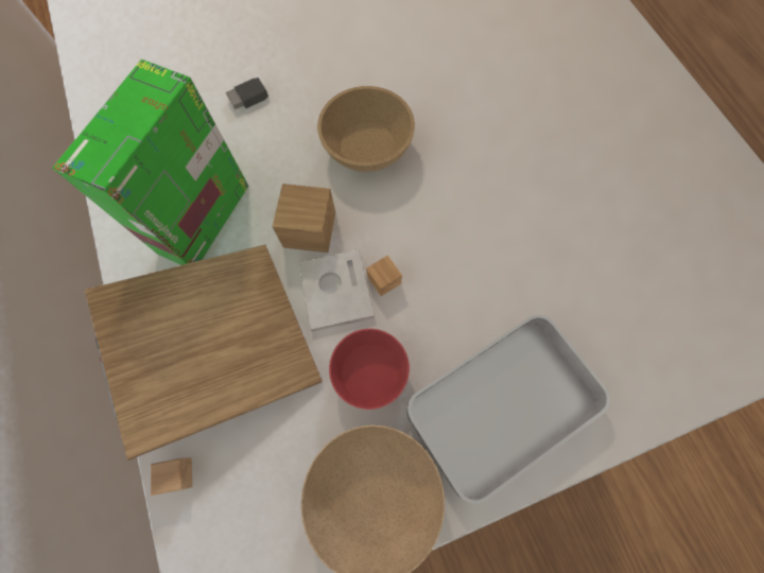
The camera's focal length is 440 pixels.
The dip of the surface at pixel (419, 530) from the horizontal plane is 51 degrees.
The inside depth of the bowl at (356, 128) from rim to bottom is 3.6 centimetres.
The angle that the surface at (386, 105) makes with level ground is 66 degrees.
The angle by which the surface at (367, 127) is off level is 2 degrees.
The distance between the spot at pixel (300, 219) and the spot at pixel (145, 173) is 14.2 centimetres.
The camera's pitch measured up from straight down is 20 degrees.
